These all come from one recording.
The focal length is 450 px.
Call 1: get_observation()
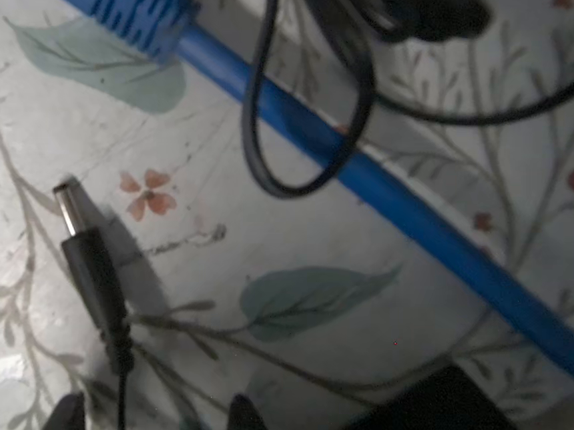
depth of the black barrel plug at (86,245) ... 0.081 m
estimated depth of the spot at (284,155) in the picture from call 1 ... 0.090 m
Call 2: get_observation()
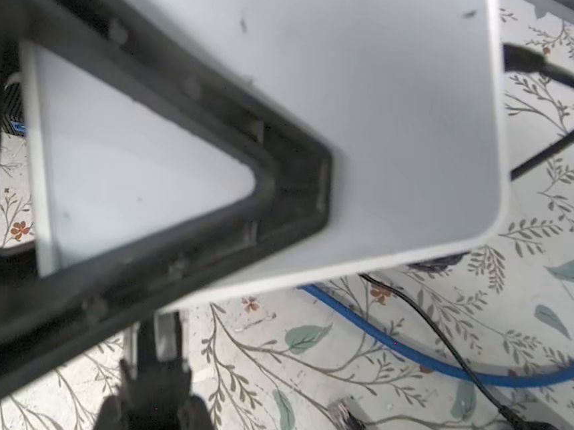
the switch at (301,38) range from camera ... 0.087 m
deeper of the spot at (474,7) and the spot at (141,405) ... The spot at (474,7)
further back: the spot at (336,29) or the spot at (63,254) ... The spot at (336,29)
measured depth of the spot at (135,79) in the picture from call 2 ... 0.062 m
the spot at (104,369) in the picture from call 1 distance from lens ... 0.095 m
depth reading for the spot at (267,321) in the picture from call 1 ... 0.100 m
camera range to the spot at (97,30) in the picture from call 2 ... 0.059 m
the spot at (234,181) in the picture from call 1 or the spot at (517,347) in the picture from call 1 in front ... The spot at (234,181) in the picture from call 1
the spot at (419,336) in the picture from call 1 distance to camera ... 0.108 m
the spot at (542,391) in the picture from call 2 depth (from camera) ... 0.339 m
